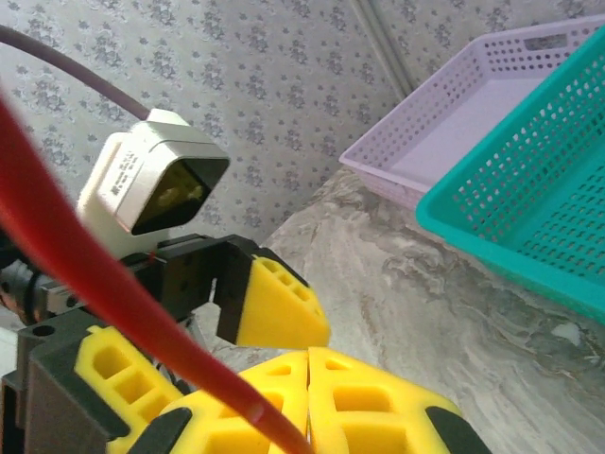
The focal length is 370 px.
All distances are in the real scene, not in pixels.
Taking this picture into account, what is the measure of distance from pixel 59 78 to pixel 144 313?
0.700 metres

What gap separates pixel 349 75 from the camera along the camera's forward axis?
2.631ft

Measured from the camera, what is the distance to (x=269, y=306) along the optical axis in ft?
0.707

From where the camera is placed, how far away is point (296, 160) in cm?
79.7

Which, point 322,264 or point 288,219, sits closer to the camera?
point 322,264

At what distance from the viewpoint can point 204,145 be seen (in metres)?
0.160

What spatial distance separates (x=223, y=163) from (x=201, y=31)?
1.963 ft

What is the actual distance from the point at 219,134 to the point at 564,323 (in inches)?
24.13

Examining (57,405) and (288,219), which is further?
(288,219)

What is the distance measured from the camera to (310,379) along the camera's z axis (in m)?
0.074

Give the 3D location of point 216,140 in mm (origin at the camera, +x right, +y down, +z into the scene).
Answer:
(-167, -168, 711)

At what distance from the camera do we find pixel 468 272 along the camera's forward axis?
41.0cm

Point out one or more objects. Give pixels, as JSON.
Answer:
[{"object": "blurred red cable", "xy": [57, 236]}]

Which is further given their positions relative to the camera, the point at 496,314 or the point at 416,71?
the point at 416,71

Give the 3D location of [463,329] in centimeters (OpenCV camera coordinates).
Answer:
(15.9, 10.2, 36.6)

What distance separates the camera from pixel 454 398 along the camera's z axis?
1.066 ft

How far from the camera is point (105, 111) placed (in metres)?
0.616

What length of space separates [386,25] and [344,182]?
359 millimetres
